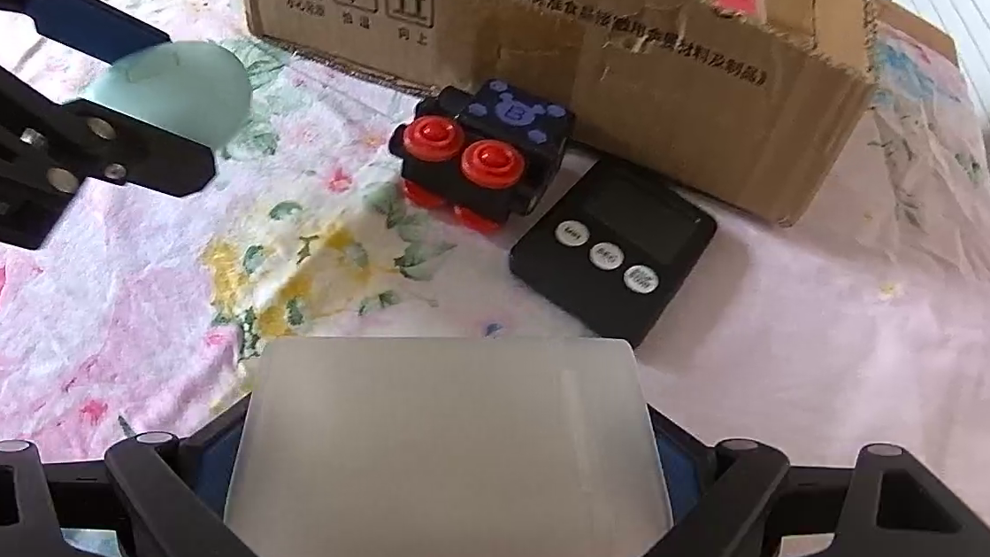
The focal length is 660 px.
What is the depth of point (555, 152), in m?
0.219
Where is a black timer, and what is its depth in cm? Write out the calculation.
Location: (617, 248)
Opposite edges: (554, 203), (676, 290)
Span in the image = √((676 − 554)² + (290 − 203)²) = 150 px
Physical span ≈ 5.2 cm
Distance from the camera = focal length × physical span / span in the image = 660 × 5.2 / 150 = 22.9 cm
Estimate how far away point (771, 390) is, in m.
0.200
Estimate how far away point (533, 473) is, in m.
0.095
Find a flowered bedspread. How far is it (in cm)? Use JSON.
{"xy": [848, 328], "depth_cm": 21.3}
